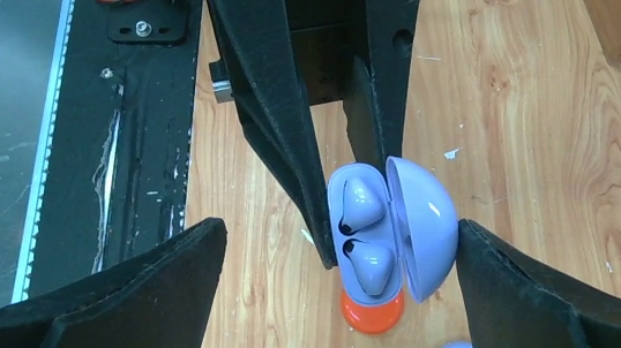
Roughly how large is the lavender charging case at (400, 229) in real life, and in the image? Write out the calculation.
Actual span ≈ 4.1 cm
Edge pixels: (332, 238), (457, 223)
Apparent span = √((457 − 332)² + (238 − 223)²) = 126 px
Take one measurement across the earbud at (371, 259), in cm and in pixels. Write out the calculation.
Actual span ≈ 1.6 cm
Edge pixels: (362, 241), (385, 285)
Apparent span = √((385 − 362)² + (285 − 241)²) = 50 px
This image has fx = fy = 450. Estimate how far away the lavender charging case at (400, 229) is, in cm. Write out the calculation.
Depth = focal length × actual span / apparent span = 450 × 4.1 / 126 = 14.6 cm
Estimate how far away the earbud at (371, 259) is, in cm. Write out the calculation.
Depth = focal length × actual span / apparent span = 450 × 1.6 / 50 = 14.4 cm
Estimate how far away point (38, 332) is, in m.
0.063
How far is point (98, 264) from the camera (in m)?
0.356
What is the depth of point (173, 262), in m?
0.108
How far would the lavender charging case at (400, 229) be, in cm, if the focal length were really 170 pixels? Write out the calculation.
Depth = focal length × actual span / apparent span = 170 × 4.1 / 126 = 5.5 cm
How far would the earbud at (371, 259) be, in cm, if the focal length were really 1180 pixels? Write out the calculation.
Depth = focal length × actual span / apparent span = 1180 × 1.6 / 50 = 37.8 cm
